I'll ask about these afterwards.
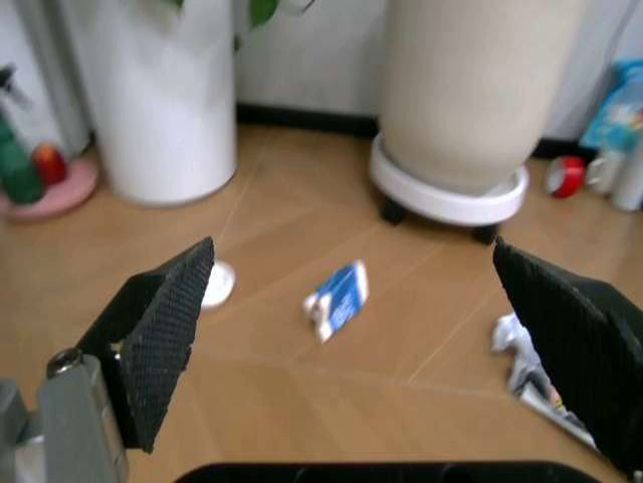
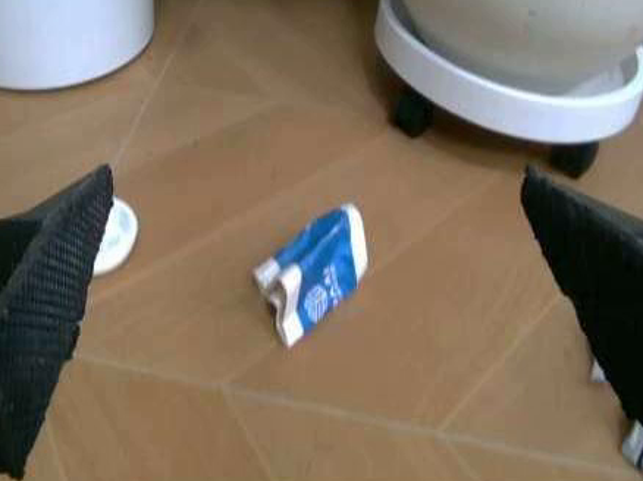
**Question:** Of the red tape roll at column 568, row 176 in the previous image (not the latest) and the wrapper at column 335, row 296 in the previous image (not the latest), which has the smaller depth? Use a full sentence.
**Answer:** Checking the red tape roll at column 568, row 176 in the previous image (not the latest) against the wrapper at column 335, row 296 in the previous image (not the latest), the one with less depth is the wrapper.

